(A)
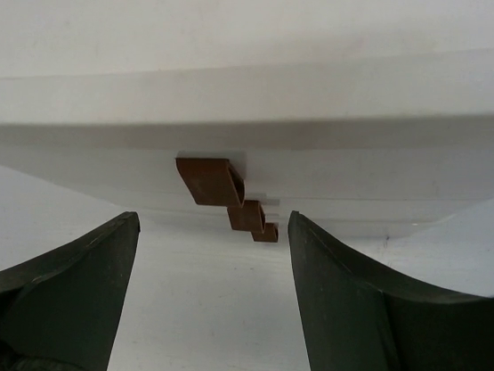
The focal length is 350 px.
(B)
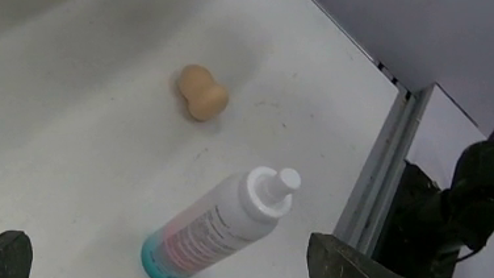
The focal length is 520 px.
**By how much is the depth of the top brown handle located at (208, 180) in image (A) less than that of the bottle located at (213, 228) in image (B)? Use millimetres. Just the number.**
195

